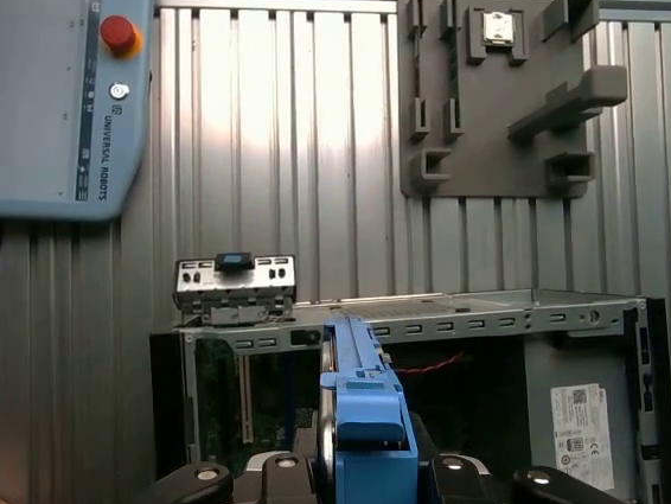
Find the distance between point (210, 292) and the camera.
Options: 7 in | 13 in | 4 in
13 in
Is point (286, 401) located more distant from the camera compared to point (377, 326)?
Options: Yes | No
Yes
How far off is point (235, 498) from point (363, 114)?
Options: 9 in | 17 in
17 in
